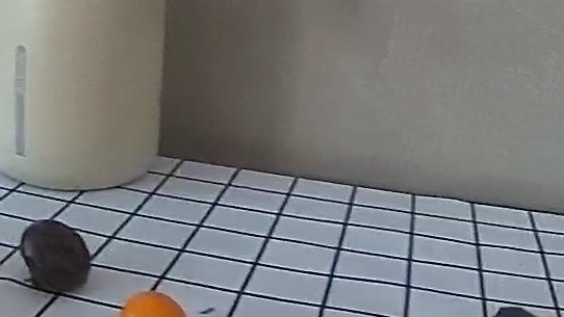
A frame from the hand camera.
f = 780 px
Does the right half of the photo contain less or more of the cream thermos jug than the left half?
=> less
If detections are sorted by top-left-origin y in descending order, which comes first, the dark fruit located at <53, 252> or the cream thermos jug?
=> the dark fruit
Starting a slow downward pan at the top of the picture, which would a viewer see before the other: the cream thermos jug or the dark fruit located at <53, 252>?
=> the cream thermos jug
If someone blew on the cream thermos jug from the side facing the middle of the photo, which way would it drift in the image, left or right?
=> left
